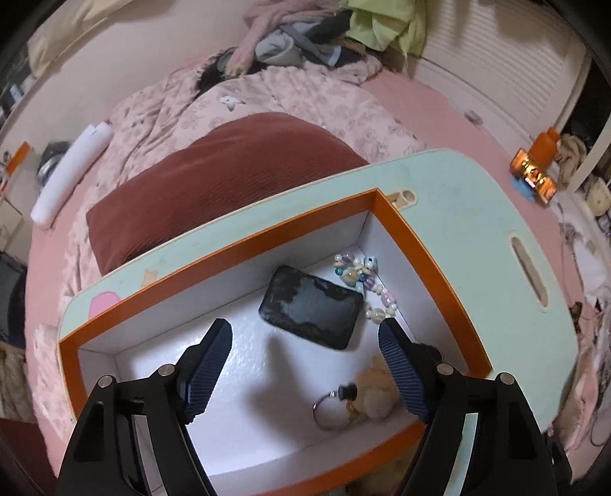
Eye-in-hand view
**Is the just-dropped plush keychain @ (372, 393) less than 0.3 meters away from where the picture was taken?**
yes

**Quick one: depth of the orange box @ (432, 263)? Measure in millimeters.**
110 millimeters

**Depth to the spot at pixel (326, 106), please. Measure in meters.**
0.452 meters

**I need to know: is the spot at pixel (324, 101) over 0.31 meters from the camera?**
yes

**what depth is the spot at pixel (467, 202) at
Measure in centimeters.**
21.0 centimeters

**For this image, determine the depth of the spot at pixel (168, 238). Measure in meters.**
0.193 meters

